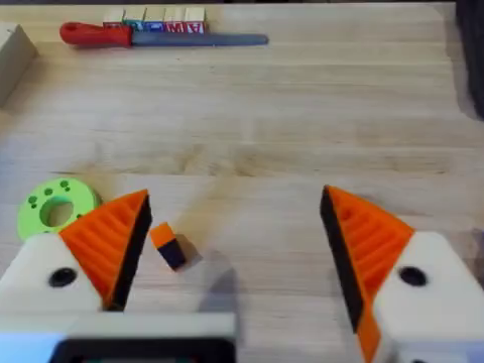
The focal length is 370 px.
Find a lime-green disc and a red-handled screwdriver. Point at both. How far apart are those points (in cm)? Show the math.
Lime-green disc: at (53, 206), depth ≈ 43.1 cm
Red-handled screwdriver: at (162, 36), depth ≈ 55.1 cm
Gap in the image plane ≈ 26.6 cm
Depth gap = 55.1 - 43.1 = 12.0 cm
Total distance = √(gap in the image plane² + depth gap²) = √(26.6² + 12.0²) = 29.2 cm
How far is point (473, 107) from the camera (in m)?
0.480
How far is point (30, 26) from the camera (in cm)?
59.1
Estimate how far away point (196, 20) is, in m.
0.540
